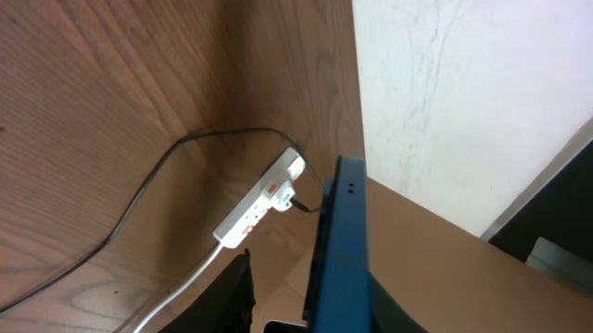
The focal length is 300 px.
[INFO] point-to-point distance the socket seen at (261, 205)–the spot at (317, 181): 8.5 inches
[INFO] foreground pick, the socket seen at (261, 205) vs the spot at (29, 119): The spot at (29, 119)
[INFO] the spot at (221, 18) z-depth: 12.8 inches
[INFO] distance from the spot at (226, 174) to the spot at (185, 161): 3.3 inches
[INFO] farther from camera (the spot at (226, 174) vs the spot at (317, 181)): The spot at (317, 181)
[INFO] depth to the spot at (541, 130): 17.0 inches
